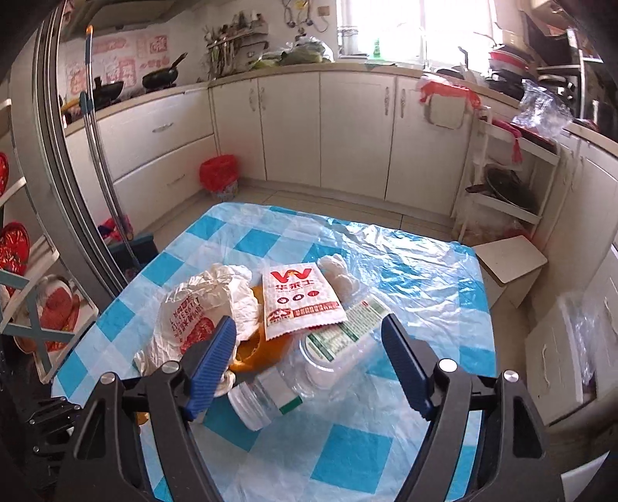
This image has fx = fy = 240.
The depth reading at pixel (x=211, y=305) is 198 mm.
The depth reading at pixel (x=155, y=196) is 1059 mm.
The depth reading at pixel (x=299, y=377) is 158 mm.
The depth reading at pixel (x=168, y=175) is 1090 mm.
